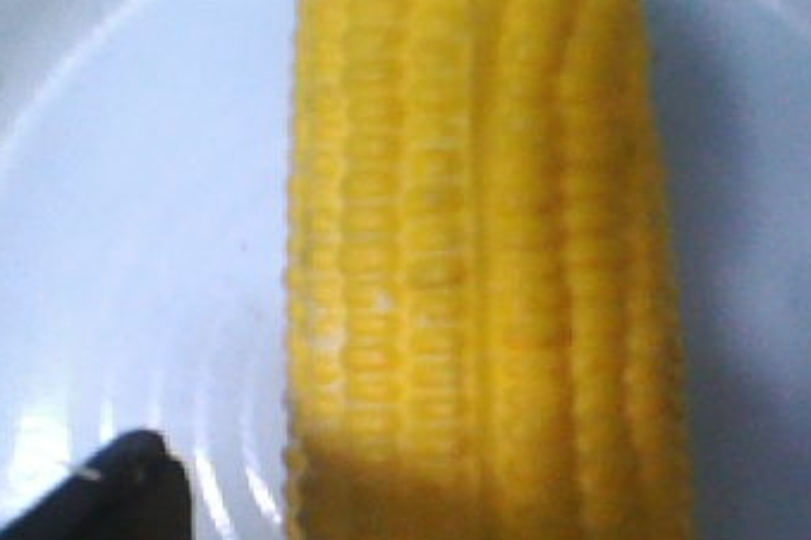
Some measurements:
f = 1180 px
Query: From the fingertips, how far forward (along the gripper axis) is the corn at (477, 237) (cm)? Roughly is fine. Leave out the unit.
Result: 2
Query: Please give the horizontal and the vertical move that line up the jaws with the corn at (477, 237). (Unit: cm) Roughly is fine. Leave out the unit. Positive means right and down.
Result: -1, -2
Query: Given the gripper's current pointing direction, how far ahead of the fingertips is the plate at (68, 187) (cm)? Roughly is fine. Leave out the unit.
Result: 7
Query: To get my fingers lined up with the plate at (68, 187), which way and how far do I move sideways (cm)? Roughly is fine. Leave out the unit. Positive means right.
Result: -7
